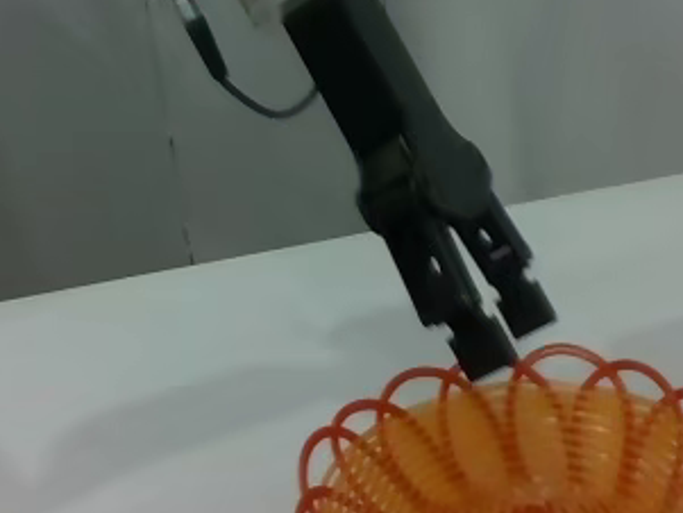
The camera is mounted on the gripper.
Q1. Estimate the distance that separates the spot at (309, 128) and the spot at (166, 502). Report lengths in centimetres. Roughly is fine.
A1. 159 centimetres

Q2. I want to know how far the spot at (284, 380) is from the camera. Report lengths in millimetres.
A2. 629 millimetres

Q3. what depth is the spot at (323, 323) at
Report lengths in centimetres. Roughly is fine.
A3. 69 centimetres

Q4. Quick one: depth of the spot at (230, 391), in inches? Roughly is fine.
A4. 25 inches

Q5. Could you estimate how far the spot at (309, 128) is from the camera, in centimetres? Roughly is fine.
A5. 210 centimetres

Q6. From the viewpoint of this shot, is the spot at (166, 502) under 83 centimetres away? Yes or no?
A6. yes

